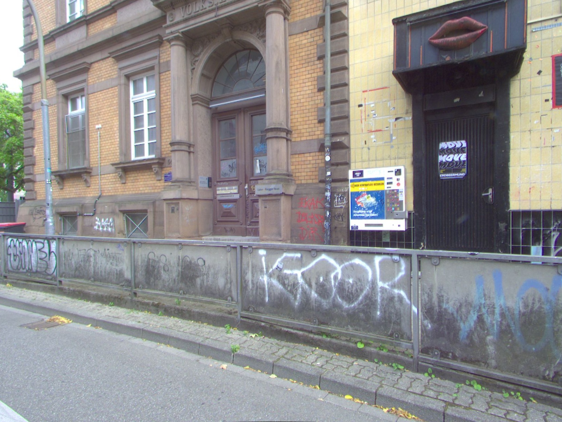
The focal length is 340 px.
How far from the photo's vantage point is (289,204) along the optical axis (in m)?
6.83

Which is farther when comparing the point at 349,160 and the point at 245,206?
the point at 245,206

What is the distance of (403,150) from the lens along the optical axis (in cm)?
616

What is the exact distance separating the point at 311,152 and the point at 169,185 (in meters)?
3.62

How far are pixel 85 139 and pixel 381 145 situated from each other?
30.0 ft

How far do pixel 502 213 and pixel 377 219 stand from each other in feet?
6.14

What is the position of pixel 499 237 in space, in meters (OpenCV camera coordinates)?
(3.47, 0.41, 5.54)

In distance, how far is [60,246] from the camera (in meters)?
6.23

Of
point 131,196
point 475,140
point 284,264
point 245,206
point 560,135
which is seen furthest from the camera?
point 131,196

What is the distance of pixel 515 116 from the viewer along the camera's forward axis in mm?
5384

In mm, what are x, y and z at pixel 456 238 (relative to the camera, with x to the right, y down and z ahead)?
(2976, 445, 5922)

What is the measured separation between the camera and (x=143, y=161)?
8933 mm

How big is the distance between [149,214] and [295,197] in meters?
4.08

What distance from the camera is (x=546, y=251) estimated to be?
513 centimetres

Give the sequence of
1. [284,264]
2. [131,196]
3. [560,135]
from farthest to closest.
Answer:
[131,196], [560,135], [284,264]

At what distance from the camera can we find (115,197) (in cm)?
966

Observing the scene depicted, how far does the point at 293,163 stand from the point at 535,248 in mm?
4263

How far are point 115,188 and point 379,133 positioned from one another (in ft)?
24.4

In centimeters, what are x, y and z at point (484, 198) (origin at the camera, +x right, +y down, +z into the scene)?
(333, -20, 571)

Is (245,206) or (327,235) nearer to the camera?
(327,235)

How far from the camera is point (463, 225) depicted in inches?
230

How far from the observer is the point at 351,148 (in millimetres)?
6573
